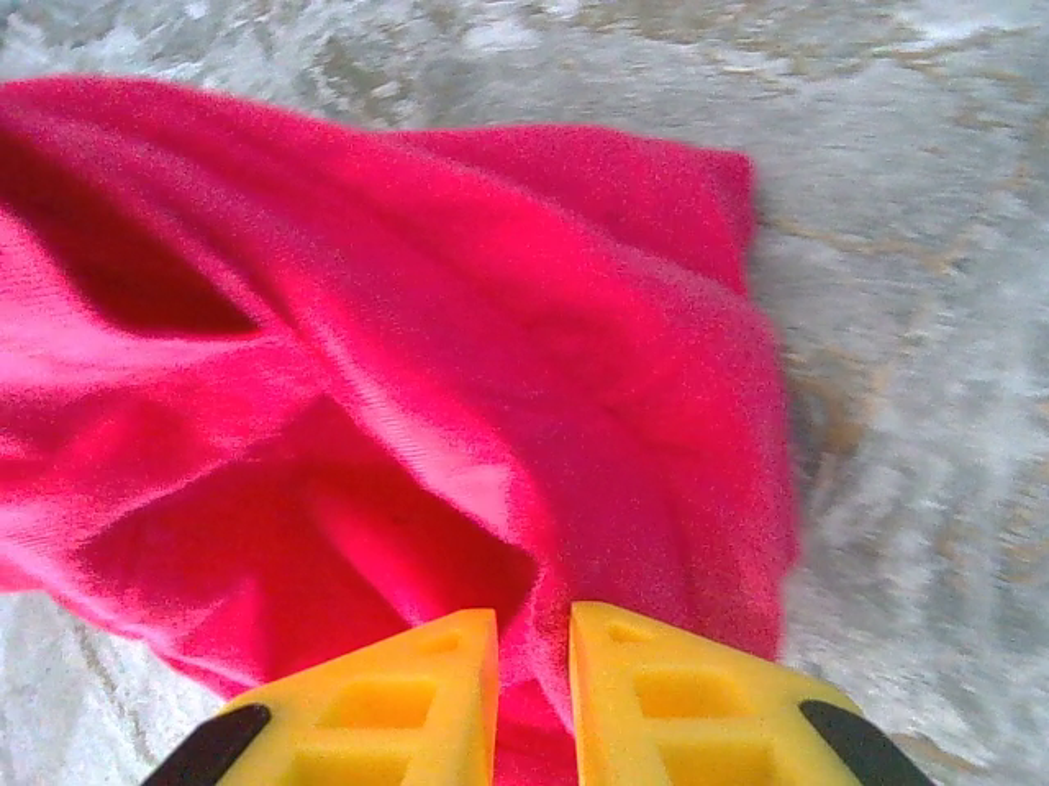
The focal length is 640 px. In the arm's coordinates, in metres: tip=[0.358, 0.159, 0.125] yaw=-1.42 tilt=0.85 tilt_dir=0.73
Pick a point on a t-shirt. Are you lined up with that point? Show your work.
T-shirt: pixel (412, 362)
Spot straight below the gripper: (545, 633)
Offset right in the image ≈ -0.008 m
Offset up in the image ≈ 0.039 m
Image right, in the arm's axes = (cos(yaw), sin(yaw)) = (cos(-1.42), sin(-1.42)) = (0.150, -0.989)
Image up, in the arm's axes = (-sin(yaw), cos(yaw)) = (0.989, 0.150)
Move = offset right × image right + offset up × image up = -0.008 × (0.150, -0.989) + 0.039 × (0.989, 0.150) = (0.037, 0.014) m
New position = tip + move = (0.358, 0.159) + (0.037, 0.014) = (0.395, 0.173) m
Distance to move = √(0.037² + 0.014²) = 0.040 m
Lined up (within 0.02 m)? 0.040 ≥ 0.02, so no
